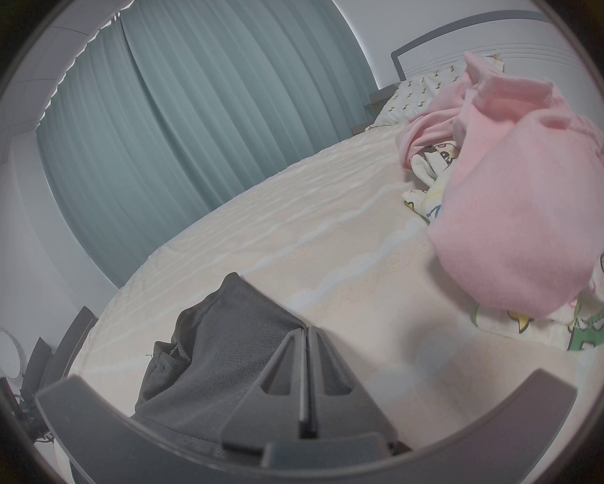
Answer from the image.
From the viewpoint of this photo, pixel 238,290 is 15.0 centimeters away.
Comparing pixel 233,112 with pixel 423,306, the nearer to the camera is pixel 423,306.
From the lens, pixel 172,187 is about 105.2 centimeters away.
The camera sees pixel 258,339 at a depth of 10.1 centimeters.
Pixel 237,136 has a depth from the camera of 101.1 centimeters.
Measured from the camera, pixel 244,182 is 117.4 centimeters away.
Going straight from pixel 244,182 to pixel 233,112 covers 51.1 centimeters.
